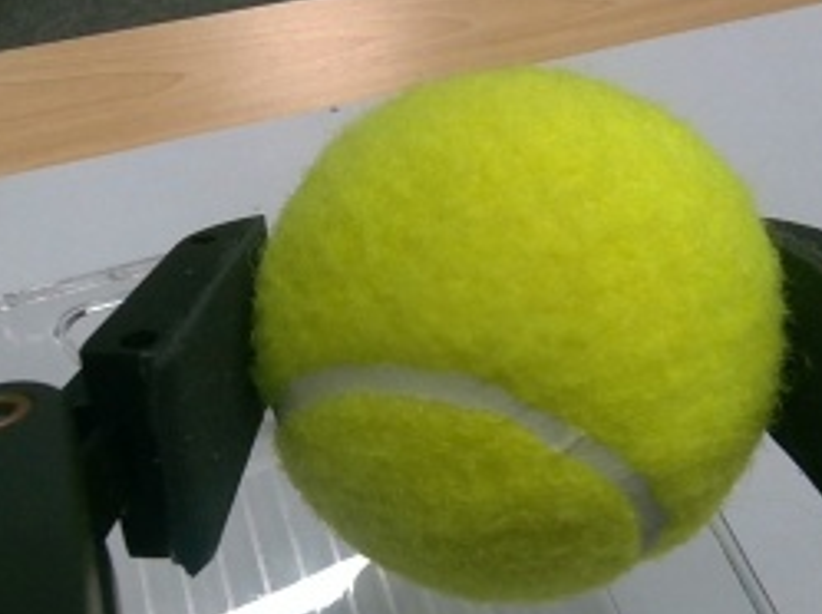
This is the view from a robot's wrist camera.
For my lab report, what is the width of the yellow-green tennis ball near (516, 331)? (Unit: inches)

It's about 2.1 in across.

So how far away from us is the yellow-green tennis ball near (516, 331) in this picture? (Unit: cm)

The camera is 6.0 cm from the yellow-green tennis ball near (516, 331).

